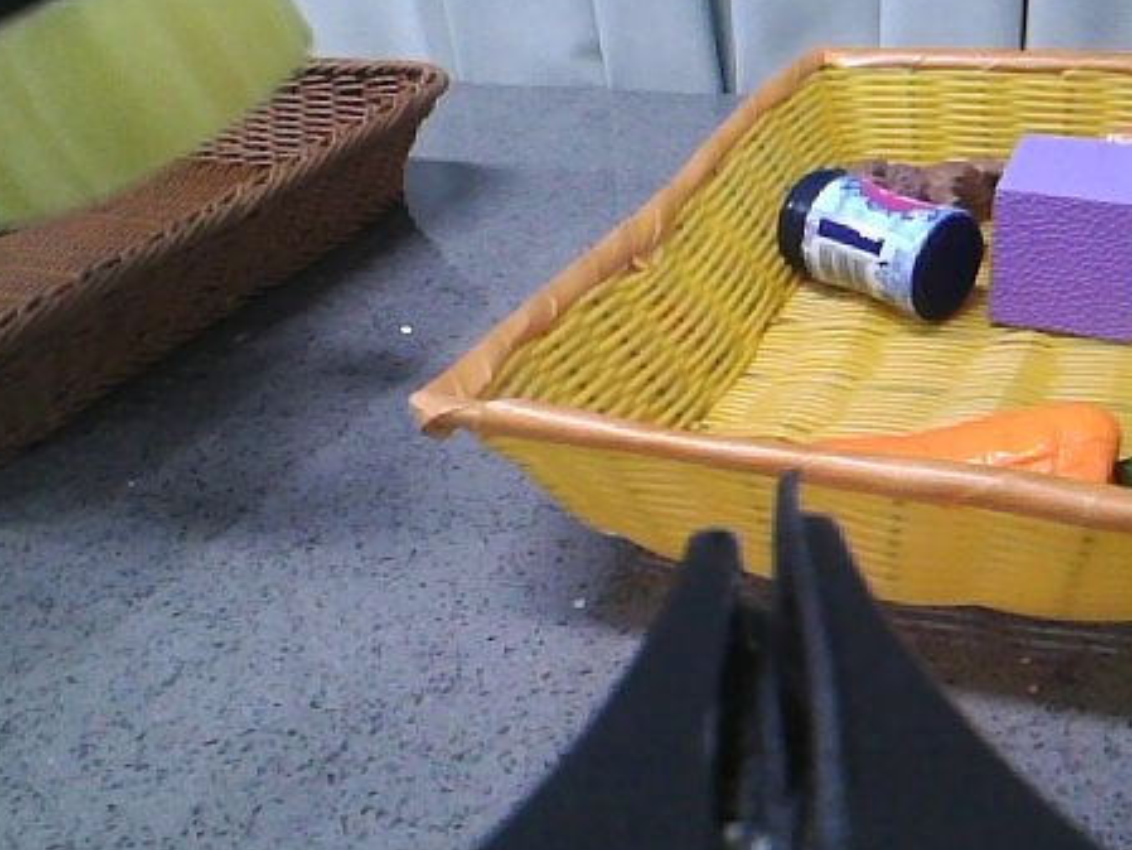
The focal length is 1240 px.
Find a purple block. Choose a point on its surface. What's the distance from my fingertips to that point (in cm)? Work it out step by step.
Where the fingertips would meet: pixel (775, 622), depth ≈ 11.7 cm
Purple block: pixel (1080, 197), depth ≈ 46.6 cm
Ahead = object depth − fingertip depth = 46.6 − 11.7 = 34.9 cm
Right of the fingertips ≈ 12.3 cm
Down from the fingertips ≈ -6.3 cm
Total distance = √(ahead² + right² + down²) = √(34.9² + 12.3² + (-6.3)²) = 37.5 cm
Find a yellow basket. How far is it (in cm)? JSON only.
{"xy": [669, 374], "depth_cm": 44.9}
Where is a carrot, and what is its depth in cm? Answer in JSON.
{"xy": [1057, 437], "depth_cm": 35.2}
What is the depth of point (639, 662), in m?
0.09
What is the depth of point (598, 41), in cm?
84.3
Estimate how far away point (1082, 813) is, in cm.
30.5
